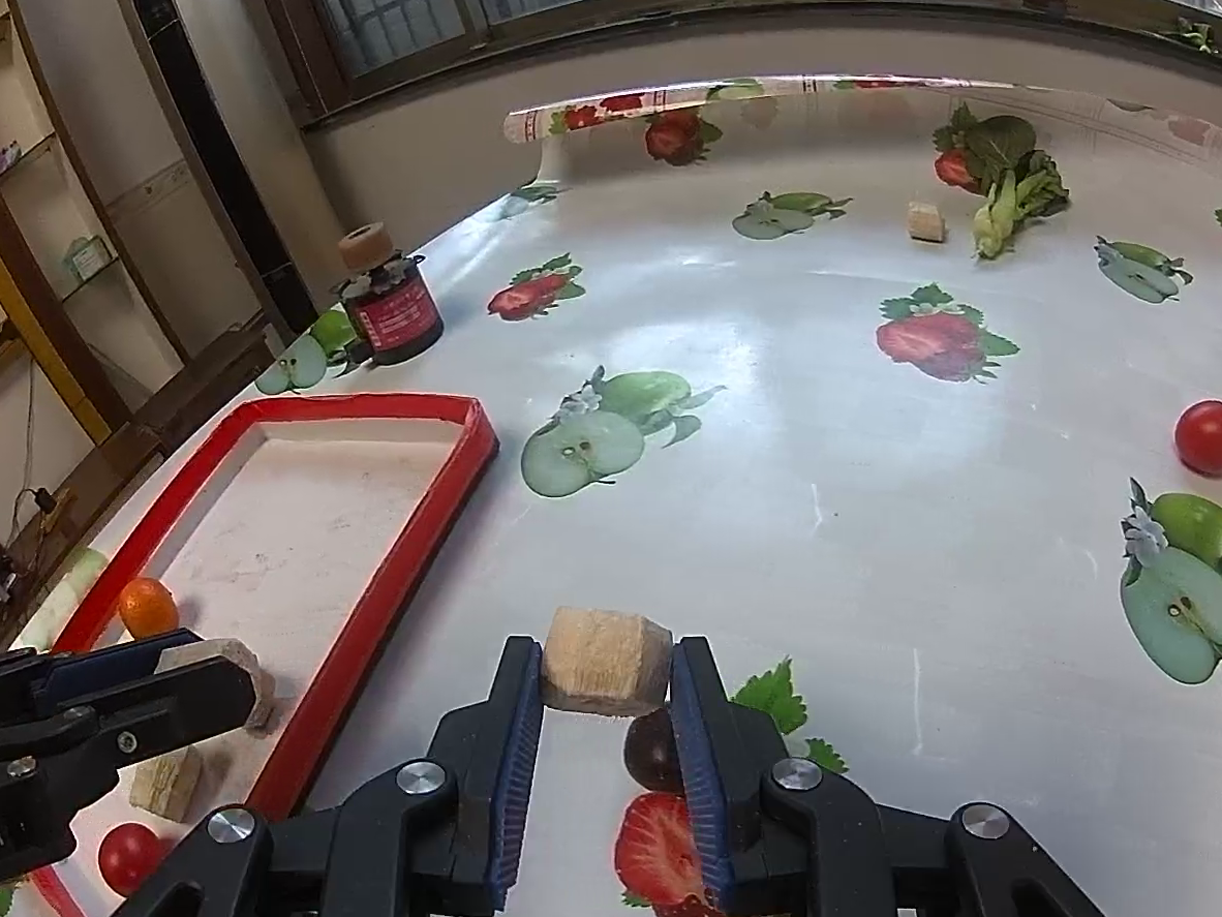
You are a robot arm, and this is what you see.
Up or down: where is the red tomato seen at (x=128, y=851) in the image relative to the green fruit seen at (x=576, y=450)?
Down
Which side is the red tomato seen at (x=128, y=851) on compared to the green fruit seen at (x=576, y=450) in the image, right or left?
Left
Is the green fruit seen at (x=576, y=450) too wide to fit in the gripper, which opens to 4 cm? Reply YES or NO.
YES
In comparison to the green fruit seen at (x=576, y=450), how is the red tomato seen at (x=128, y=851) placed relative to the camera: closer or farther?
Closer
